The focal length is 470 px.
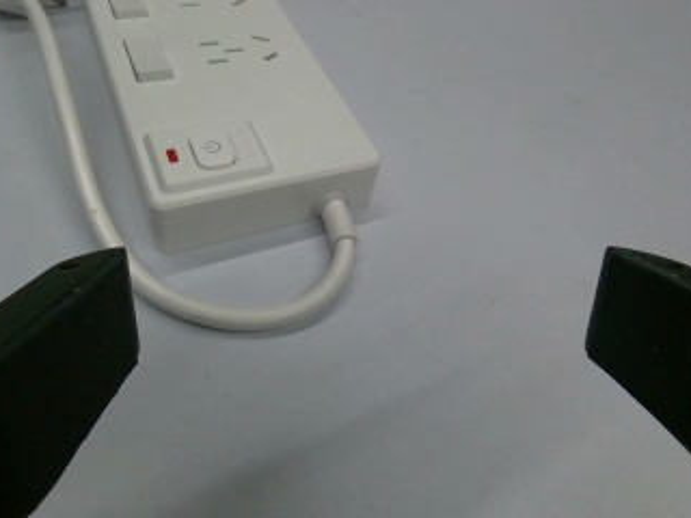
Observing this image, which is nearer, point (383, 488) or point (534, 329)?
point (383, 488)

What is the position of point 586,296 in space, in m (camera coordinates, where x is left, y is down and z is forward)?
(-0.097, 0.015, 0.192)

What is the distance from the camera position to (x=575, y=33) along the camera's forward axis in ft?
1.085

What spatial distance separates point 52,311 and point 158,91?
133 millimetres

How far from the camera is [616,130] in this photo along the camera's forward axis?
0.880 ft

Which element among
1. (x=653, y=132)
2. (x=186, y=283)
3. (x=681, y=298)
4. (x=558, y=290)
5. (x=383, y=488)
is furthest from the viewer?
(x=653, y=132)

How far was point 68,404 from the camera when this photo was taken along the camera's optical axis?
6.8 cm

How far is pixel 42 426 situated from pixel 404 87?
0.231m

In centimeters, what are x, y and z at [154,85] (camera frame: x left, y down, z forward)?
(7.3, -6.7, 17.6)

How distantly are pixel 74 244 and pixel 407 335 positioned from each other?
0.392 feet

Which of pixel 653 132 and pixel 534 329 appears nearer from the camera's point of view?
pixel 534 329

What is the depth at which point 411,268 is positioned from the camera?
181 millimetres

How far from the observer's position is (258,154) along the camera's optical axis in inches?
6.43

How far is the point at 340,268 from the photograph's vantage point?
0.162 metres

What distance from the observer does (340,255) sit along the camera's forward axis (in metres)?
0.165

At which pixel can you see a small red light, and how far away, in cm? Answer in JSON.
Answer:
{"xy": [171, 156], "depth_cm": 15.6}

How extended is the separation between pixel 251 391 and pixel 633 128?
0.261m

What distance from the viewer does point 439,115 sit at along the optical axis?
24.2cm

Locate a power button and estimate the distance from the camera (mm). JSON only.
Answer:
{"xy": [210, 154], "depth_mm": 158}
